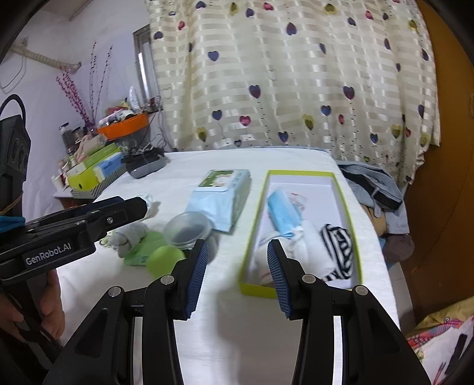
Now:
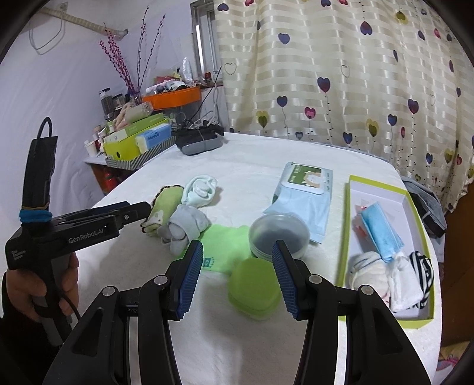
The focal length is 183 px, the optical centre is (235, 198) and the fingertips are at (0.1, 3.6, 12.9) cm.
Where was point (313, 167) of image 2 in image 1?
[227, 170]
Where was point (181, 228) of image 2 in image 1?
[125, 236]
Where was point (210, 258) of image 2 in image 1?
[147, 256]
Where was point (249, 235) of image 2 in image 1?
[164, 233]
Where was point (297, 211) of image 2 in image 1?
[206, 208]
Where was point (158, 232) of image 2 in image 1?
[110, 242]
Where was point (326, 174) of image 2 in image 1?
[237, 174]
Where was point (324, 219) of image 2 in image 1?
[229, 211]
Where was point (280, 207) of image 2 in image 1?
[191, 207]
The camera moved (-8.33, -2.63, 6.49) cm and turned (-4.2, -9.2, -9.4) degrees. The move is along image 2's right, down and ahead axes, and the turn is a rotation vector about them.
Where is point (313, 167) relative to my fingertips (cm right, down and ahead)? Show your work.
In image 1: (227, 170)
Lens distortion: too large to triangulate
Depth by eye: about 29.9 cm
Right of the camera: about 13.7 cm
Down from the camera: about -5.4 cm
Offset = (right, down, depth) - fingertips = (13.7, -5.4, 29.9) - (0.1, 3.6, 12.9) = (13.6, -9.0, 17.0) cm
Between the fingers? no
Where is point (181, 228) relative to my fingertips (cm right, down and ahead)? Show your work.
In image 1: (125, 236)
Lens distortion: too large to triangulate
Depth by eye: about 23.9 cm
Right of the camera: about -7.3 cm
Down from the camera: about 4.1 cm
Offset = (right, down, depth) - fingertips = (-7.3, 4.1, 23.9) - (0.1, 3.6, 12.9) = (-7.4, 0.5, 11.0) cm
Between the fingers? no
